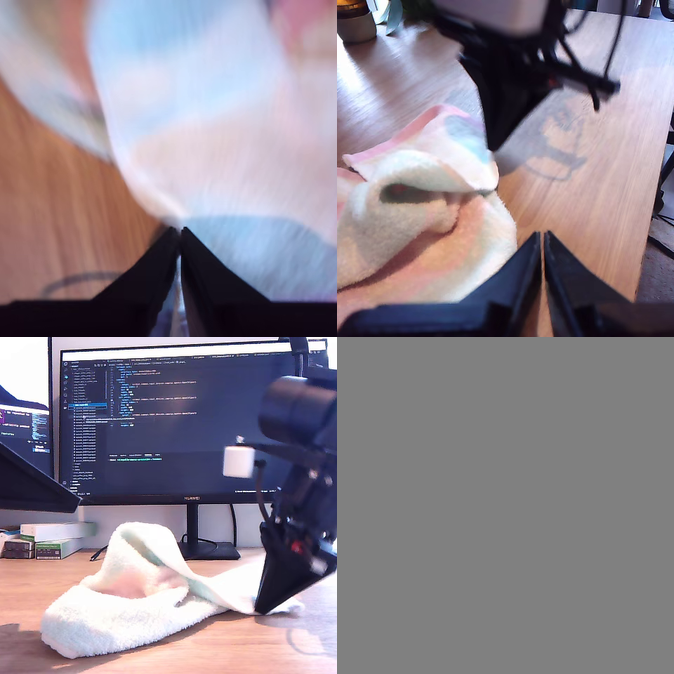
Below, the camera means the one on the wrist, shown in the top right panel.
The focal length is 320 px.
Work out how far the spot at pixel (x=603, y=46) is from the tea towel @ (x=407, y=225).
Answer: roughly 17.9 inches
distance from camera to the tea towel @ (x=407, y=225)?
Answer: The camera is 8.4 inches from the tea towel @ (x=407, y=225).
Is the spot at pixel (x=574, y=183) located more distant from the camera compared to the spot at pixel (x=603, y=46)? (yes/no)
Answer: No.
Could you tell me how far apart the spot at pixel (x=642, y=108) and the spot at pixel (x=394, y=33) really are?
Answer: That's roughly 18.1 inches.
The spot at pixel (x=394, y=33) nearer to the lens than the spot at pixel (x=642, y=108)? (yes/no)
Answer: No.
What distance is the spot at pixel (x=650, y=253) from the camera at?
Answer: Close to 43.0 inches.
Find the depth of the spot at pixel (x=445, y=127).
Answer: Close to 13.4 inches.
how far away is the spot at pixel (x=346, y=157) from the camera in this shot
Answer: The camera is 13.3 inches from the spot at pixel (x=346, y=157).
